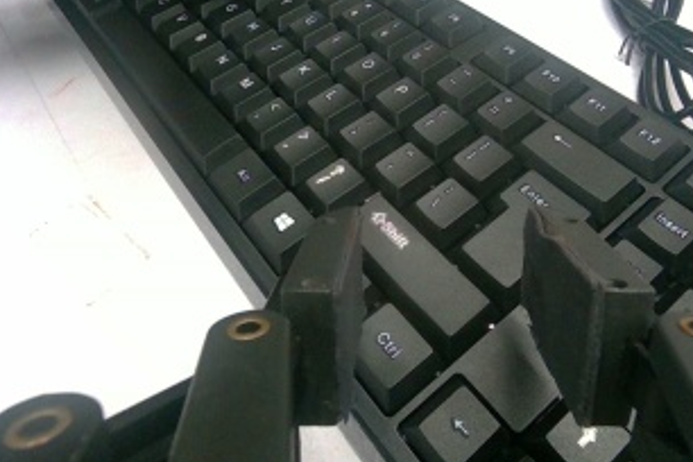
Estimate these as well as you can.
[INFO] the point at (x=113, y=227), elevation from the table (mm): 0
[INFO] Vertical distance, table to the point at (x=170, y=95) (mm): 18
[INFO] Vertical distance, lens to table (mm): 134
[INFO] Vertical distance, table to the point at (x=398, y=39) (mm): 23
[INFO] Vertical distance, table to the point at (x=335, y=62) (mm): 21
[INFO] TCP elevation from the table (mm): 37
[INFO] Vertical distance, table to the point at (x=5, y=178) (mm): 0
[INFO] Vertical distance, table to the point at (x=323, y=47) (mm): 22
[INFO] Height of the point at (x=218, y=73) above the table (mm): 20
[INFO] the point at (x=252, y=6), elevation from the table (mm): 19
